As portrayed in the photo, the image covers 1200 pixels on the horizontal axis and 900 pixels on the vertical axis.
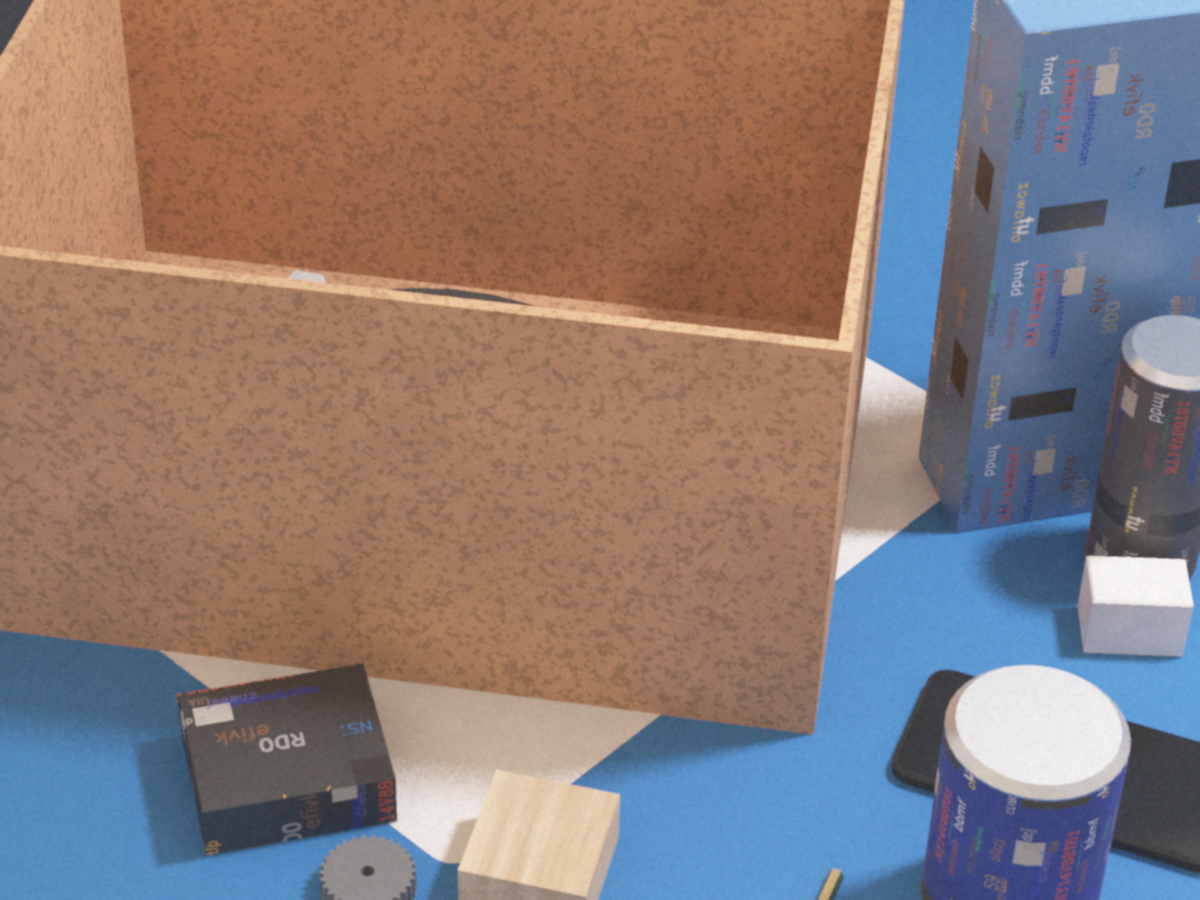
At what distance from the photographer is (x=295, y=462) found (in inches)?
47.68

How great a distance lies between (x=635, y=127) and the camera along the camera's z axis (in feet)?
4.683

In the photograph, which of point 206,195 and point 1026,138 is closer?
point 1026,138

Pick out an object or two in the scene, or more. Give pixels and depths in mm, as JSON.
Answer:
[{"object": "block", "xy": [539, 841], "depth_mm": 1179}]

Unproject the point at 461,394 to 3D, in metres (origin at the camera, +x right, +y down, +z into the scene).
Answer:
(-0.058, -0.023, 1.172)

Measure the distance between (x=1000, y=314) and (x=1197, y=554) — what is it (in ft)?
0.520

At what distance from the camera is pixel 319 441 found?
1.201 m

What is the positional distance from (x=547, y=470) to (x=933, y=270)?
0.414 m

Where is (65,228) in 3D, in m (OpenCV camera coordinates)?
(-0.262, -0.109, 1.382)

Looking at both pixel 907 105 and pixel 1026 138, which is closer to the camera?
pixel 1026 138

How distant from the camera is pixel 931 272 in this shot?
60.39 inches

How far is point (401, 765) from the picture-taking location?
49.13 inches

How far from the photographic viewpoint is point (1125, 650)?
1308mm

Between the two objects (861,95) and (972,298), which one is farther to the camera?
(861,95)

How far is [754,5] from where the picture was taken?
137.1 cm

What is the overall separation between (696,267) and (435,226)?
140 millimetres

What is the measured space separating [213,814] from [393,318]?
0.225 meters

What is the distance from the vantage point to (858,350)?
1.248m
